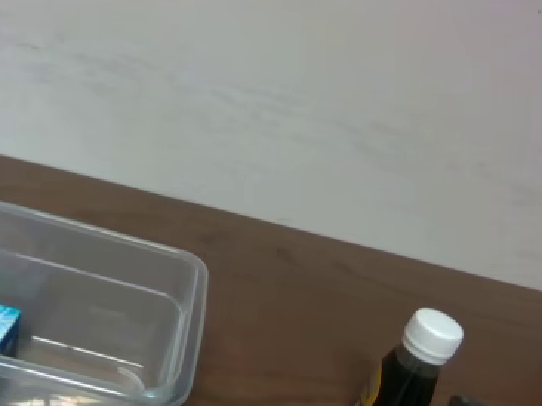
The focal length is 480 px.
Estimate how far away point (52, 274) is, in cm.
31.6
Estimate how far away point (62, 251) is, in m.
0.306
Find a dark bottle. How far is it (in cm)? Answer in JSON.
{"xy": [394, 399], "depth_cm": 29.4}
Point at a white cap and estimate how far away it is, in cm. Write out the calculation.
Pixel: (434, 331)
Edges: (417, 357), (446, 314)
Apparent span = √((446 - 417)² + (357 - 314)²) = 52 px
Actual span ≈ 3.2 cm
Depth = focal length × actual span / apparent span = 480 × 3.2 / 52 = 29.5 cm
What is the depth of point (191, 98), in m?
0.552
